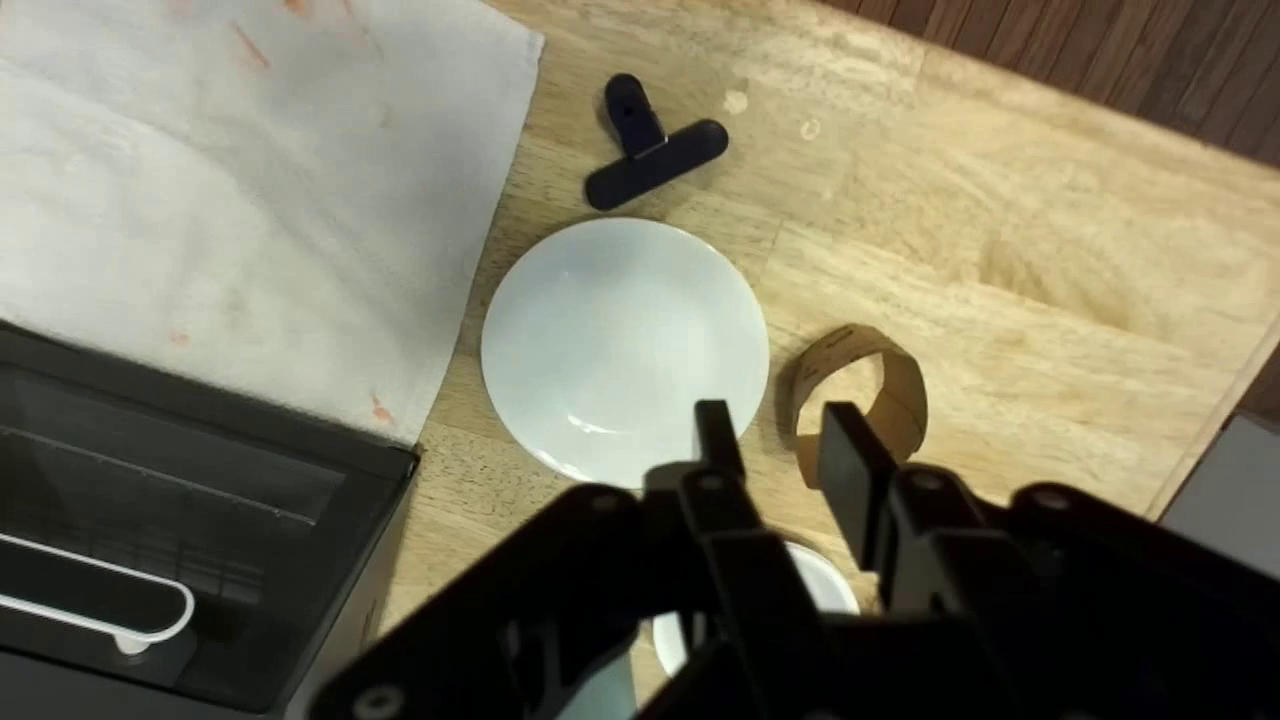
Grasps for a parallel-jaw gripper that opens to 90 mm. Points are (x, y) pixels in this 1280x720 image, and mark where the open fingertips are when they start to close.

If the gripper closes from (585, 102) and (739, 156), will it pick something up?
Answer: Yes

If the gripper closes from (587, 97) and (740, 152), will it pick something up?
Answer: Yes

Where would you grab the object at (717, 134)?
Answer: [[593, 65], [682, 198]]

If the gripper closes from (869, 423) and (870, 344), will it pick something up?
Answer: No

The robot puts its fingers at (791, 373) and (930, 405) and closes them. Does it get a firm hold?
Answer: Yes

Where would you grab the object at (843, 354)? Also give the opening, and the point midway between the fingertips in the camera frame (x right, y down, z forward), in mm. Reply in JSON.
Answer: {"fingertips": [[868, 325], [870, 440]], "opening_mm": 76, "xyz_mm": [135, 12, 442]}

